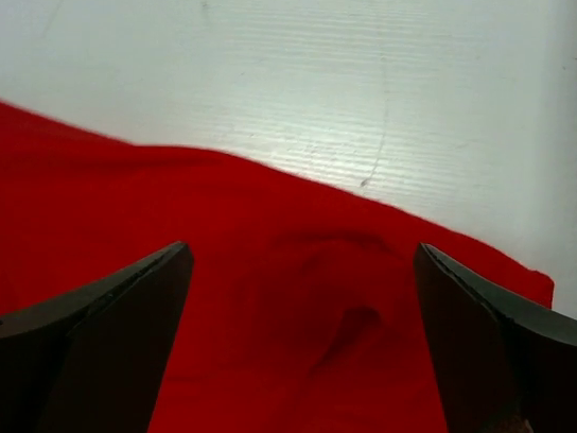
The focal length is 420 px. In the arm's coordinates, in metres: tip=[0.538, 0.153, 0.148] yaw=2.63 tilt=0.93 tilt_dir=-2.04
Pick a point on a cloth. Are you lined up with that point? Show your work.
Cloth: at (299, 357)
Going straight down, the gripper lands at: (321, 240)
Error right in the picture ≈ -0.015 m
Error up in the picture ≈ -0.078 m
Picture right, in the arm's axes = (cos(yaw), sin(yaw)) = (cos(2.63), sin(2.63)) = (-0.872, 0.490)
Picture up, in the arm's axes = (-sin(yaw), cos(yaw)) = (-0.490, -0.872)
Move = error right × picture right + error up × picture up = -0.015 × (-0.872, 0.490) + (-0.078) × (-0.490, -0.872) = (0.051, 0.061) m
Goal = tip + move = (0.538, 0.153) + (0.051, 0.061) = (0.589, 0.214) m
Length of the move = √(0.051² + 0.061²) = 0.080 m
Lined up (within 0.02 m)? 0.080 ≥ 0.02, so no
